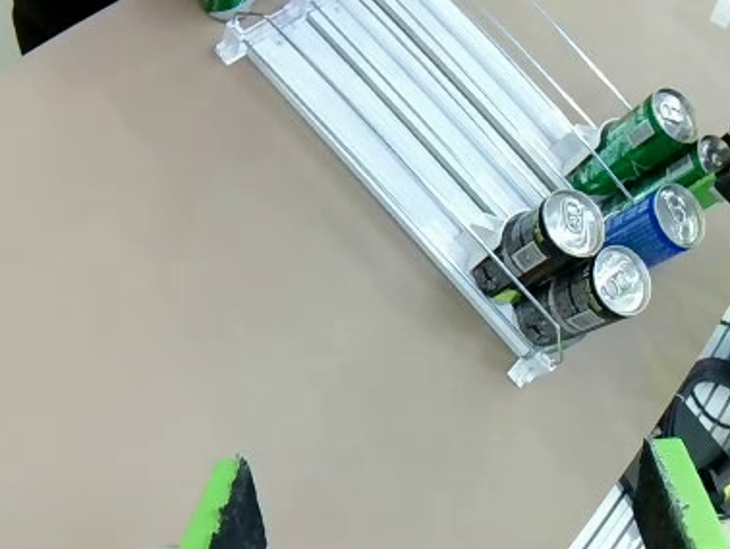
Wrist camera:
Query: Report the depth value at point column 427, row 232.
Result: approx. 568 millimetres
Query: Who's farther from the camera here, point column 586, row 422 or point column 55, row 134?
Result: point column 586, row 422
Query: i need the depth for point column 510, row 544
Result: approx. 520 millimetres
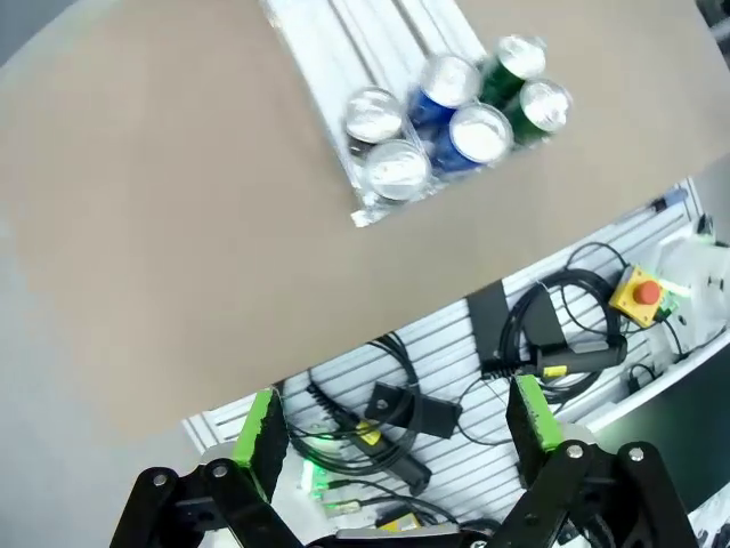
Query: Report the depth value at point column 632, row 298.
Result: approx. 562 millimetres
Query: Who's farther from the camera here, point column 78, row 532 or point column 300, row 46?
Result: point column 78, row 532
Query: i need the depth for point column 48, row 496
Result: approx. 1203 millimetres
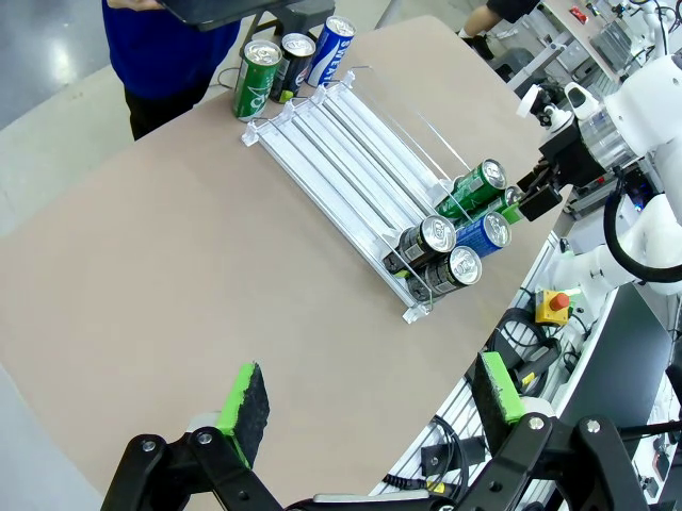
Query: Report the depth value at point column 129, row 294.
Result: approx. 437 millimetres
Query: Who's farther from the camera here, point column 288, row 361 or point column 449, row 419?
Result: point column 449, row 419
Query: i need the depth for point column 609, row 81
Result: approx. 1819 millimetres
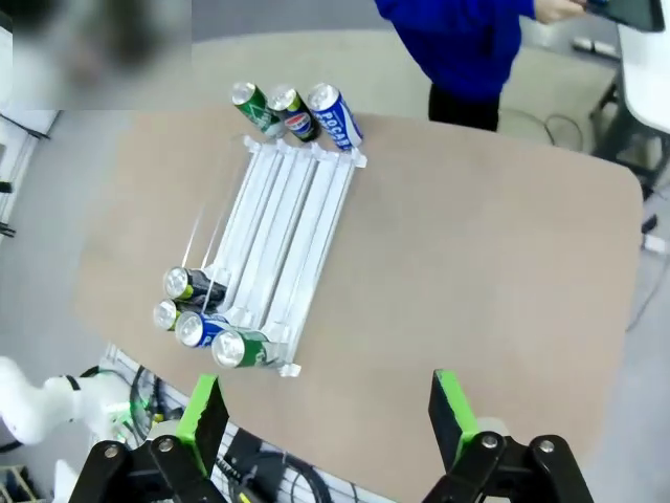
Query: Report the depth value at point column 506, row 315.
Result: approx. 507 millimetres
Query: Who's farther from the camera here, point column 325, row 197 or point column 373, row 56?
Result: point column 373, row 56
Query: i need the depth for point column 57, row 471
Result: approx. 863 millimetres
